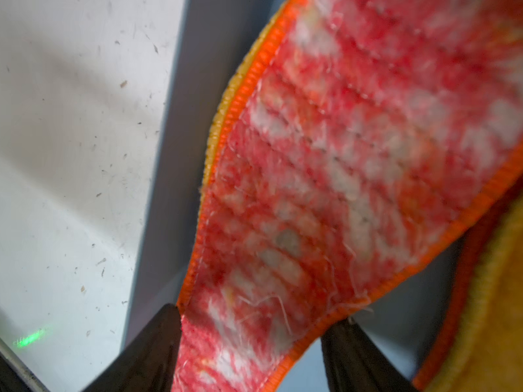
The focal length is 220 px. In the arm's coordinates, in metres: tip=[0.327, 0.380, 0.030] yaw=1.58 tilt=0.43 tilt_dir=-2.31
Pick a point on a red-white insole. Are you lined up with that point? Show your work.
Red-white insole: pixel (335, 152)
Spot straight below the gripper: (247, 317)
Error right in the picture ~ 0.032 m
Error up in the picture ~ 0.066 m
Picture right, in the arm's axes = (cos(yaw), sin(yaw)) = (cos(1.58), sin(1.58)) = (-0.009, 1.000)
Picture up, in the arm's axes = (-sin(yaw), cos(yaw)) = (-1.000, -0.009)
Move = error right * picture right + error up * picture up = 0.032 * (-0.009, 1.000) + 0.066 * (-1.000, -0.009) = (-0.066, 0.031) m
Goal = tip + move = (0.327, 0.380) + (-0.066, 0.031) = (0.261, 0.411) m
Distance to move = sqrt((-0.066)**2 + 0.031**2) = 0.073 m
Lined up (within 0.02 m)? 0.073 >= 0.02, so no
